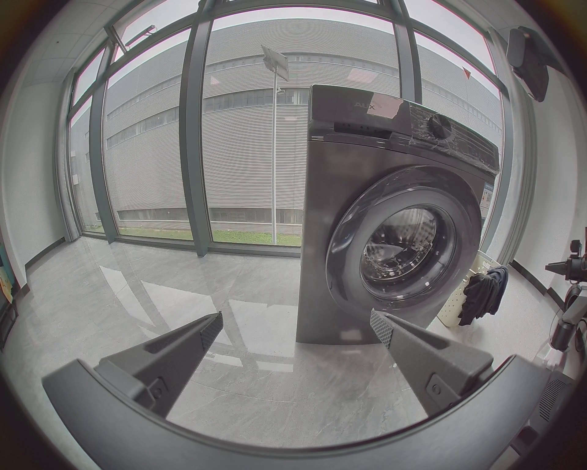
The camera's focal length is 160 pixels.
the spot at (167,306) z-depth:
69 centimetres.
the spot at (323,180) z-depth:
32 centimetres.
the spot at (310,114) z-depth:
26 centimetres.
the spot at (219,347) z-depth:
54 centimetres.
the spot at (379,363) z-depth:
48 centimetres.
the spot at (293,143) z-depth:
94 centimetres.
